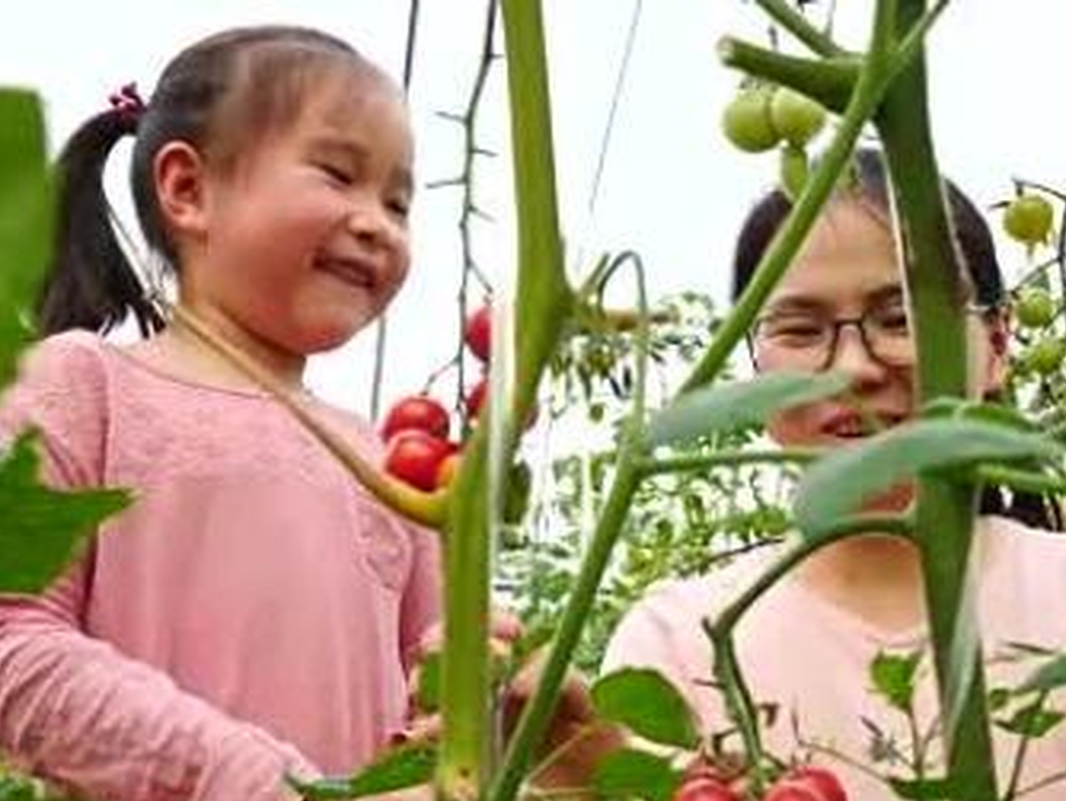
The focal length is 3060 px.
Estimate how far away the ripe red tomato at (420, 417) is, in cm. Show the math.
Edge pixels: (382, 421), (450, 419)
Actual size ~ 2.5 cm
Size in the image = sqrt((450 - 382)**2 + (421 - 419)**2) = 68 px
Distance from the camera = focal length * actual size / size in the image = 3060 * 2.5 / 68 = 112.5 cm
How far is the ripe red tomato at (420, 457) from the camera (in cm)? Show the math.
Edge pixels: (385, 446), (451, 471)
Actual size ~ 2.4 cm
Size in the image = sqrt((451 - 385)**2 + (471 - 446)**2) = 71 px
Distance from the camera = focal length * actual size / size in the image = 3060 * 2.4 / 71 = 103.4 cm
